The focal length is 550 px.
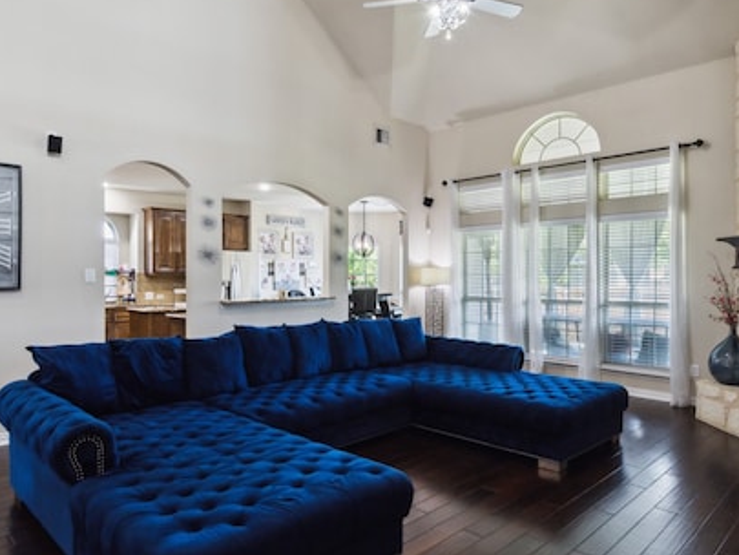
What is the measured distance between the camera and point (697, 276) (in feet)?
18.2

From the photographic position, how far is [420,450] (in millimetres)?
4146

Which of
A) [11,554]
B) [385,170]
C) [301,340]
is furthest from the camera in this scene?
[385,170]

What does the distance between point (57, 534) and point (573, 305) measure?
222 inches

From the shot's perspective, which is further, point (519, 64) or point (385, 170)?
point (385, 170)

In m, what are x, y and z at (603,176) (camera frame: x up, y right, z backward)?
(1.17, 2.71, -6.30)

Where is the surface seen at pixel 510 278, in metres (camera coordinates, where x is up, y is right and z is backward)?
(-0.01, 1.79, -6.91)

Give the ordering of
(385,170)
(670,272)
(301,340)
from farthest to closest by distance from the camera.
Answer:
(385,170) > (670,272) > (301,340)

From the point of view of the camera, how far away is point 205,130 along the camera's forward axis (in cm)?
566

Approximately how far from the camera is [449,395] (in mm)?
4218

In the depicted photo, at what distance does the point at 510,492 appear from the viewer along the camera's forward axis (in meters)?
3.35

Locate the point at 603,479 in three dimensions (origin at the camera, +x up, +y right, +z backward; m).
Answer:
(-1.31, 1.52, -3.53)

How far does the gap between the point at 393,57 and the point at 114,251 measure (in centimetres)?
565

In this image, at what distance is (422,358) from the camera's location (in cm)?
554

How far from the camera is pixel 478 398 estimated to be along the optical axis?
4.02 metres

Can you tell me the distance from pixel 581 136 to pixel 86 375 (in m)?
5.85

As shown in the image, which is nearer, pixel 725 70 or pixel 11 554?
pixel 11 554

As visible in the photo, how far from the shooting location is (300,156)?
21.4ft

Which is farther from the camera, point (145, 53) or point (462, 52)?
point (462, 52)

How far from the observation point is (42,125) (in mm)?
4619

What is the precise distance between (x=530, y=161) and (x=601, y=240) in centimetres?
148

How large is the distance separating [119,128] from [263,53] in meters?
1.90

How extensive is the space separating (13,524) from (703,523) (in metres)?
3.71
